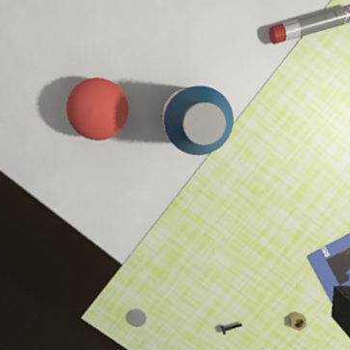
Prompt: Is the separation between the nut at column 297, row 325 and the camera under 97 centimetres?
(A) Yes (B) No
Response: A

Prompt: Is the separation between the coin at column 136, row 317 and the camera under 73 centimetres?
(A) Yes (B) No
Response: A

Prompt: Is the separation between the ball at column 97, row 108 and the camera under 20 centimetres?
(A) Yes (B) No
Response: B

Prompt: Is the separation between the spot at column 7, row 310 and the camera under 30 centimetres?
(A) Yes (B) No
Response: B

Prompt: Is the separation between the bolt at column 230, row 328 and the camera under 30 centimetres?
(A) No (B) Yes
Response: A

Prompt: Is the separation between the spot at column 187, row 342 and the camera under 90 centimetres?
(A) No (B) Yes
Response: B

